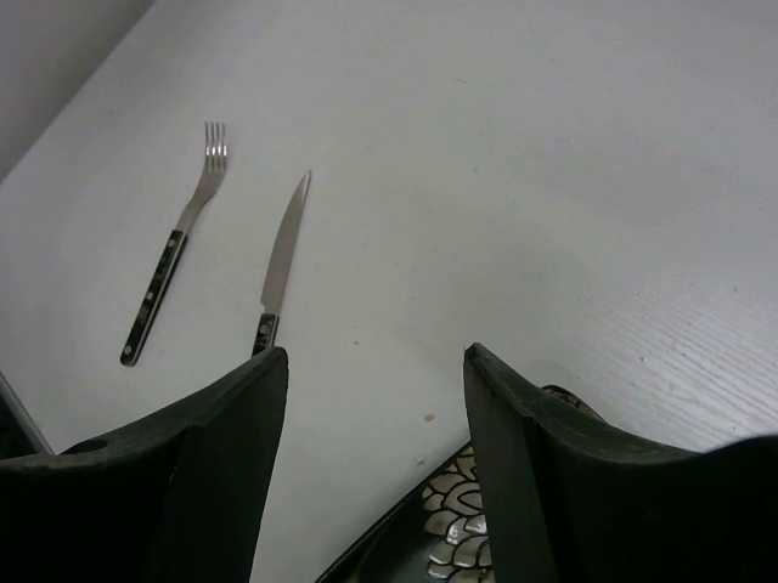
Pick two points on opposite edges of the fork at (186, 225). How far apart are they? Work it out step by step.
Physical size ~ 22.0 cm
Opposite edges: (137, 361), (224, 124)
Size in pixels = sqrt((224 - 137)**2 + (361 - 124)**2) = 252 px
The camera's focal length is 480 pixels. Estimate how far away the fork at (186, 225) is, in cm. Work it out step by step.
Depth = focal length * physical size / size in pixels = 480 * 22.0 / 252 = 41.9 cm
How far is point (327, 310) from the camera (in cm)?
33.9
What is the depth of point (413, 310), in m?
0.318
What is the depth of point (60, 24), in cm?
50.6
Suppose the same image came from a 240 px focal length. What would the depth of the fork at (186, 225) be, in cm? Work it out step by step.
Depth = focal length * physical size / size in pixels = 240 * 22.0 / 252 = 21.0 cm
